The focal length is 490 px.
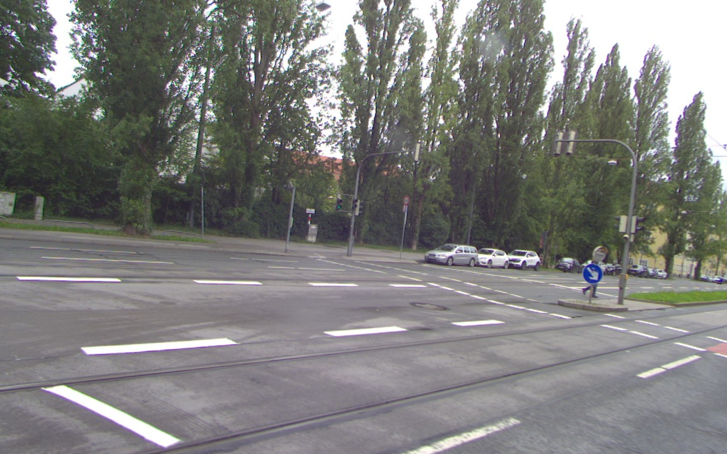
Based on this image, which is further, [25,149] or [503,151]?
[503,151]

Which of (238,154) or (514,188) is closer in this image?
(238,154)

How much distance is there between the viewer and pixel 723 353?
9.00 m

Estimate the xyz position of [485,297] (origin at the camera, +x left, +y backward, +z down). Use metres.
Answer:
(-3.56, -14.06, 1.99)

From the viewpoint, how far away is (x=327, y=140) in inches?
1396

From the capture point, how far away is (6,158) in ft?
79.0

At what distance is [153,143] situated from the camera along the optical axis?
69.0 feet

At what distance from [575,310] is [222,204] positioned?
23519mm

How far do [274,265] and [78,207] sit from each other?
17.8 meters

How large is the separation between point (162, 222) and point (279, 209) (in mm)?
8169

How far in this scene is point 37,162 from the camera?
23425mm

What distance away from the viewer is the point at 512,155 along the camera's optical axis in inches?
1905

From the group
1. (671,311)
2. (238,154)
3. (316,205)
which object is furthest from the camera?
(316,205)

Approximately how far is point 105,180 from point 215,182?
6.68m

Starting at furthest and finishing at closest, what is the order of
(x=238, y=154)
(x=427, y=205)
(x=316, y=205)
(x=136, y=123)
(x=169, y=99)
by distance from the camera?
(x=427, y=205) → (x=316, y=205) → (x=238, y=154) → (x=169, y=99) → (x=136, y=123)

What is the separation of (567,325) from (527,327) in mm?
1607

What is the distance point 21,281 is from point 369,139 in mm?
29668

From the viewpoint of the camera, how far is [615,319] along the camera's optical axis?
40.2ft

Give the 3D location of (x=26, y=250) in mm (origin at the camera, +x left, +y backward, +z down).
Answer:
(8454, -12232, 574)

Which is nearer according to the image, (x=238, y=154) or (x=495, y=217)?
(x=238, y=154)

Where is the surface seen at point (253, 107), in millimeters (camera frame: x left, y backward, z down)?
(6834, -30269, -7163)

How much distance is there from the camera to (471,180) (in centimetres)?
4742

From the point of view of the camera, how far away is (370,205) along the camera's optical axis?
44.4m
